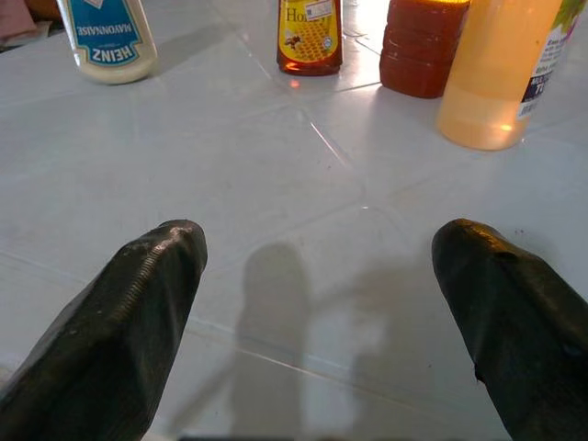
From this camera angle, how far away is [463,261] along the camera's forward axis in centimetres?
8.8

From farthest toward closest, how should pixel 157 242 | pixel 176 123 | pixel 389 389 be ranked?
pixel 176 123
pixel 389 389
pixel 157 242

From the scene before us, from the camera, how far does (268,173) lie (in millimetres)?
216

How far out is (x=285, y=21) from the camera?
11.78 inches

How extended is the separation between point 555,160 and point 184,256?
0.234 metres

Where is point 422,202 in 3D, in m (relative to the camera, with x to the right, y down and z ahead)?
(0.065, -0.010, 0.197)

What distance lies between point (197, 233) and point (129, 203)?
115 mm

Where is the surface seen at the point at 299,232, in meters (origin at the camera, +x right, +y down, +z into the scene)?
(0.002, 0.005, 0.180)

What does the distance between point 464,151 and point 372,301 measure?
13.4cm

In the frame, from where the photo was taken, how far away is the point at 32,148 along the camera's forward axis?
0.779ft

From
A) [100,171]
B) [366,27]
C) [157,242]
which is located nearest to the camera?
[157,242]

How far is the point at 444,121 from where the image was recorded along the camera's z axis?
242mm

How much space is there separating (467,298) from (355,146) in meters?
0.165

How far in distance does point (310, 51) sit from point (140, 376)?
0.294 metres

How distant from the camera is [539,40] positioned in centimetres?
18.9

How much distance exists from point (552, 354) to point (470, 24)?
0.199m

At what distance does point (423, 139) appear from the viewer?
245mm

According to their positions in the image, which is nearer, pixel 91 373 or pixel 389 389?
pixel 91 373

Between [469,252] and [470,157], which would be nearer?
[469,252]

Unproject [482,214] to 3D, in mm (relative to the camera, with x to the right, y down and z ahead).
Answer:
(94, -4, 191)

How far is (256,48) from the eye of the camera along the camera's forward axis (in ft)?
1.233

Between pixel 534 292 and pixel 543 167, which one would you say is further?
pixel 543 167

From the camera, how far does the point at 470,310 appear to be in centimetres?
8.5
